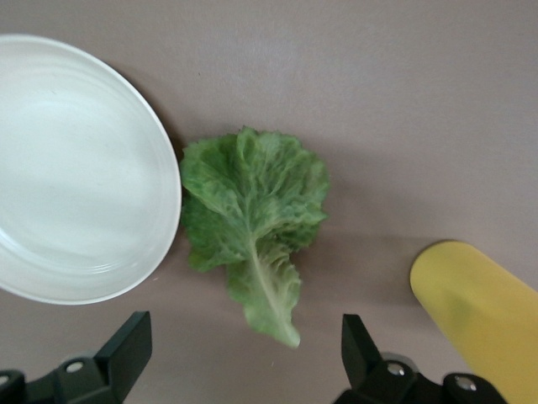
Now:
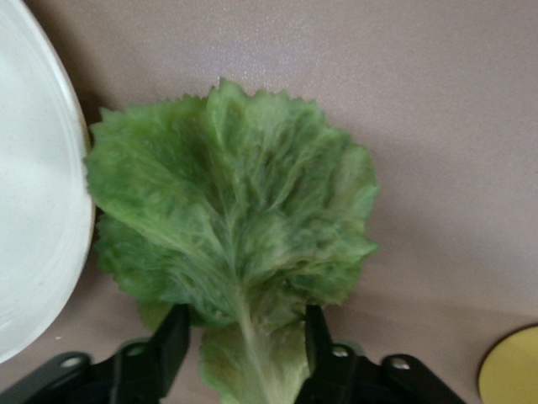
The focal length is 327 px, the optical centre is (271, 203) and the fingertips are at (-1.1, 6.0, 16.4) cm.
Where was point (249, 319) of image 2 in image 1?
[257, 256]
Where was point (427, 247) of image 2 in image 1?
[368, 204]
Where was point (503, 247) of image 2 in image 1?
[413, 200]
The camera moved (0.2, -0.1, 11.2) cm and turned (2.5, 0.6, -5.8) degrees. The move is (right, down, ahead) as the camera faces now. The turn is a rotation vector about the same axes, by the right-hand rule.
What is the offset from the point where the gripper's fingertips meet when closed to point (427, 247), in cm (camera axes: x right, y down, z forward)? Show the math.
Same point in image 1: (368, 204)
Lens distortion: small
With the camera's turn undone = (368, 204) rotated by (-2.5, -0.6, 5.8) degrees = (363, 228)
Shift in x = 363 − 427 = -64 px
Pixels from centre = 363 − 271 = 92 px
Depth = (focal length × move right − pixels from centre × move ahead) / shift = (327 × 0.2 − 92 × 11.2) / (-64) = (65.4 − 1030.4) / (-64) = -965 / (-64) = 15.1 cm
Right of the camera = (x − centre x) × depth / focal length = (427 − 271) × 15.1 / 327 = 7.2 cm
Down from the camera = (y − centre y) × depth / focal length = (247 − 203) × 15.1 / 327 = 2.0 cm
From the fingertips = (right, down, depth) − fingertips = (7.2, 2.0, 15.1) − (-1.1, 6.0, 16.4) = (8.3, -4.0, -1.3) cm
Between the fingers? no
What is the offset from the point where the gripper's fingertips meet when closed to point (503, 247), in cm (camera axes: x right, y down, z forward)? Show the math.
Same point in image 1: (413, 200)
Lens distortion: small
With the camera's turn undone = (413, 200) rotated by (-2.5, -0.6, 5.8) degrees = (408, 228)
Shift in x = 408 − 503 = -95 px
Pixels from centre = 408 − 271 = 137 px
Depth = (focal length × move right − pixels from centre × move ahead) / shift = (327 × 0.2 − 137 × 11.2) / (-95) = (65.4 − 1534.4) / (-95) = -1469 / (-95) = 15.5 cm
Right of the camera ≈ 11.2 cm
Down from the camera ≈ 2.1 cm
From the fingertips = (right, down, depth) − fingertips = (11.2, 2.1, 15.5) − (-1.1, 6.0, 16.4) = (12.3, -3.9, -0.9) cm
Between the fingers? no
